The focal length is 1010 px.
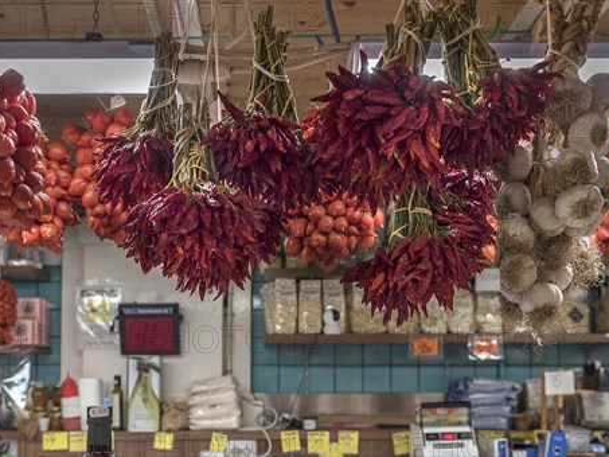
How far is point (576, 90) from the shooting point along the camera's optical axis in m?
2.45

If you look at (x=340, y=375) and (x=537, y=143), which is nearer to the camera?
(x=537, y=143)

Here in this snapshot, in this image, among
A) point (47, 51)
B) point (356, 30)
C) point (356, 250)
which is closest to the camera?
point (47, 51)

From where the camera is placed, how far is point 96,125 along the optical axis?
334 cm

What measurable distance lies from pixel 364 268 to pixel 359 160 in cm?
34

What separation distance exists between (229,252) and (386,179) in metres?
0.37

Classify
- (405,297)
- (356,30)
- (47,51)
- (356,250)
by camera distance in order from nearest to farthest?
(405,297) < (47,51) < (356,30) < (356,250)

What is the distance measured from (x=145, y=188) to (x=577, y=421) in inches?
160

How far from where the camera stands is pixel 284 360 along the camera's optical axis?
19.9ft

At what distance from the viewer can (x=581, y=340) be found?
569 cm

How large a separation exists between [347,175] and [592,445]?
3.92 meters

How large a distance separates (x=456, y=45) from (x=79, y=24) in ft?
6.55

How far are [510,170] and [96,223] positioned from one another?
1.30m

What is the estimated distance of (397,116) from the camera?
197 cm

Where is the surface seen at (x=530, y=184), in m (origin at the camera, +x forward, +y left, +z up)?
(2.55, -0.57, 0.11)

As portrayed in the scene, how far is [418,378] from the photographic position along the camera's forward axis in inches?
241

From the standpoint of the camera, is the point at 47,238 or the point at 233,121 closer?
the point at 233,121

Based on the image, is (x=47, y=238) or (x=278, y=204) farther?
(x=47, y=238)

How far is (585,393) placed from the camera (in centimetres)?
554

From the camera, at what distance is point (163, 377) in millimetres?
5823

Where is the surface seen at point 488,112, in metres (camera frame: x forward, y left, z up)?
(2.13, -0.38, 0.24)

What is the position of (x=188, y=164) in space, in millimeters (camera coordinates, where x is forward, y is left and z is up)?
(2270, 261, 144)

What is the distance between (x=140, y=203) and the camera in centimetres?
225
